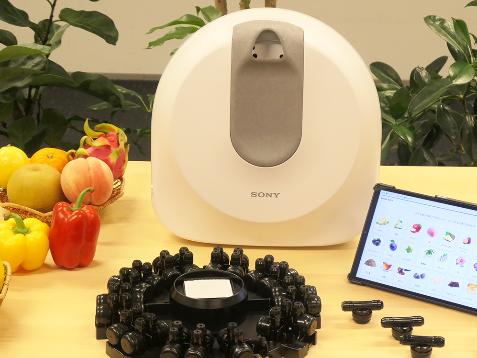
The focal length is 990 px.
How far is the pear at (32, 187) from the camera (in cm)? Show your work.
Edge pixels: (7, 195), (64, 195)
Actual span ≈ 9.9 cm
Span in the image = 64 − 7 = 57 px
Distance from the camera = focal length × actual span / span in the image = 990 × 9.9 / 57 = 171.9 cm
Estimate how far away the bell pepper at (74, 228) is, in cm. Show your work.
Edge pixels: (85, 188), (72, 268)
Actual span ≈ 12.6 cm
Span in the image = √((85 − 72)² + (268 − 188)²) = 81 px
Distance from the camera = focal length × actual span / span in the image = 990 × 12.6 / 81 = 154.0 cm
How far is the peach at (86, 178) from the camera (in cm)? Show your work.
Edge pixels: (60, 180), (113, 180)
Actual span ≈ 9.2 cm
Span in the image = 113 − 60 = 53 px
Distance from the camera = focal length × actual span / span in the image = 990 × 9.2 / 53 = 171.8 cm
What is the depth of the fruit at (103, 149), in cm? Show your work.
Edge pixels: (68, 150), (124, 172)
Actual span ≈ 11.0 cm
Span in the image = √((124 − 68)² + (172 − 150)²) = 60 px
Distance from the camera = focal length × actual span / span in the image = 990 × 11.0 / 60 = 181.5 cm
